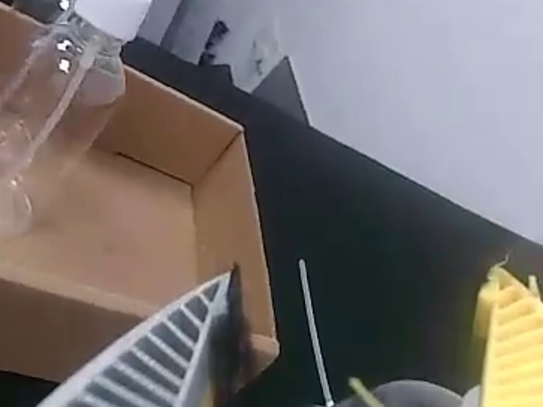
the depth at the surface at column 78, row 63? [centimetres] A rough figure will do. The depth is 26 centimetres.
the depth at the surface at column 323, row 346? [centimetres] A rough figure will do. The depth is 39 centimetres.
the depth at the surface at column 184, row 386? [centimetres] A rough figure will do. The depth is 10 centimetres.
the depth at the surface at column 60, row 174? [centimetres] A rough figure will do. The depth is 30 centimetres.
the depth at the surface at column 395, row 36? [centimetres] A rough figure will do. The depth is 111 centimetres.
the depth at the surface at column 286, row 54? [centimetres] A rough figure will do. The depth is 132 centimetres.
